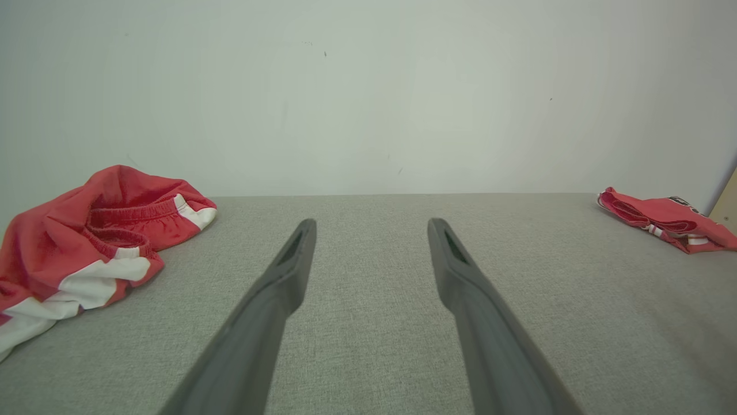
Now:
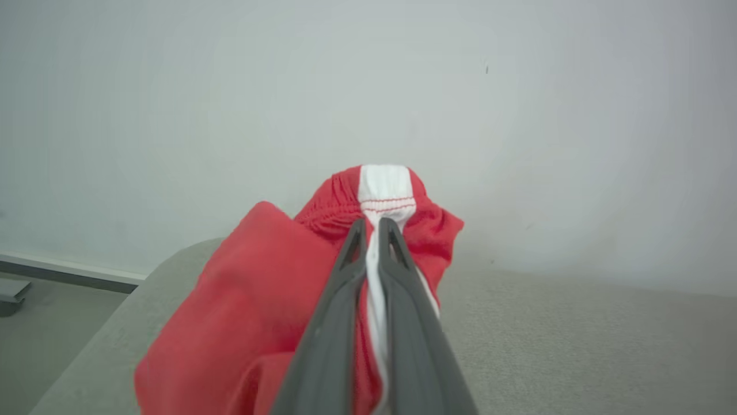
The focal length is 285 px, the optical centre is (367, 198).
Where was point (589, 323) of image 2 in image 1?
[424, 200]
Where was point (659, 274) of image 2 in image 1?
[529, 190]
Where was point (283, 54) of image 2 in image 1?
[198, 73]
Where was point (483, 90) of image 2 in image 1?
[339, 74]
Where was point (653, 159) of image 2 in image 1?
[479, 102]
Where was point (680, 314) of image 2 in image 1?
[508, 194]
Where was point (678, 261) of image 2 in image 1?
[539, 178]
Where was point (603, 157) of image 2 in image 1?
[441, 106]
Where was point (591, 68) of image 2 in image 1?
[407, 48]
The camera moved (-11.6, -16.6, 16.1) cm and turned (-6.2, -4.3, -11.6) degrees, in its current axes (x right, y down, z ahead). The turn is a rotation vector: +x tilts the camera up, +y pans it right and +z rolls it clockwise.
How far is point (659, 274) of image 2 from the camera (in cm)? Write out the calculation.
Same point in image 1: (529, 190)
Lens distortion: too large to triangulate
Depth ≈ 57.1 cm
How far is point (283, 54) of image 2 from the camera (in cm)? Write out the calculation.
Same point in image 1: (198, 73)
Lens distortion: small
Corrected for the turn = (198, 73) rotated by (6.2, 4.3, 11.6) degrees = (248, 9)
Parallax in y = 9 − 54 = -45 px
Pixels from centre = 9 − 198 = -189 px
Depth = (focal length × move down − pixels from centre × move ahead) / parallax = (285 × (-16.6) − (-189) × 16.1) / (-45) = (-4731 − (-3042.9)) / (-45) = -1688.1 / (-45) = 37.5 cm
